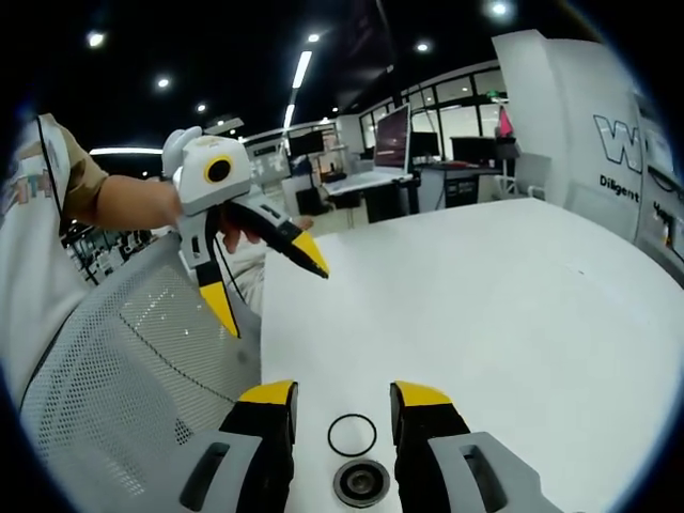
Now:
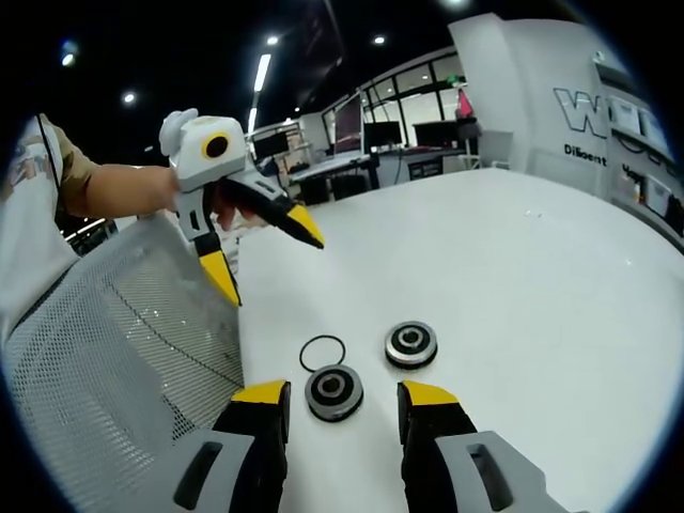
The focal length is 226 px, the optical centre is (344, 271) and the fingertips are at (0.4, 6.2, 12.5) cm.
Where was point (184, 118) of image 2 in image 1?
[186, 137]
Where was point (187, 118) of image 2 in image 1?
[190, 137]
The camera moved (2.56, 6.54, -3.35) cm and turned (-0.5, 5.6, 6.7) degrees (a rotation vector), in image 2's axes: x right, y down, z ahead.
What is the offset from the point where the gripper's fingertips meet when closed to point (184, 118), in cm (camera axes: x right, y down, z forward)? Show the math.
Same point in image 1: (186, 137)
Lens distortion: too large to triangulate
Depth ≈ 14.0 cm
Right of the camera ≈ -15.7 cm
Down from the camera ≈ -15.1 cm
From the fingertips = (right, down, depth) - fingertips = (-15.7, -15.1, 14.0) - (0.4, 6.2, 12.5) = (-16.1, -21.3, 1.5) cm
Between the fingers? no
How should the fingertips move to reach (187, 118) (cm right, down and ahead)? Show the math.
Same point in image 1: (190, 137)
Lens distortion: too large to triangulate
Depth ≈ 14.4 cm
Right of the camera ≈ -15.6 cm
Down from the camera ≈ -15.3 cm
From the fingertips = (right, down, depth) - fingertips = (-15.6, -15.3, 14.4) - (0.4, 6.2, 12.5) = (-16.0, -21.5, 1.9) cm
Between the fingers? no
